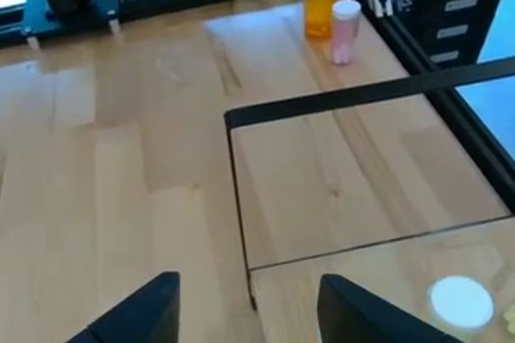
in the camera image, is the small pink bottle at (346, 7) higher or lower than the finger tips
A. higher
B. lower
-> A. higher
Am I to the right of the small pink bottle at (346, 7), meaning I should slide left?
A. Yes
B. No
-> B. No
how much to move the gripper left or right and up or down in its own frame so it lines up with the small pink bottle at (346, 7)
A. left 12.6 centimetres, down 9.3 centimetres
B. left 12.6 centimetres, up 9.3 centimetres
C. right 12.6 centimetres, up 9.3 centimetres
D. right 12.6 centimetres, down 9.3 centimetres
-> C. right 12.6 centimetres, up 9.3 centimetres
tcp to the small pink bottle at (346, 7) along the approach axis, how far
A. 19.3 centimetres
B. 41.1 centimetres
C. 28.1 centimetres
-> B. 41.1 centimetres
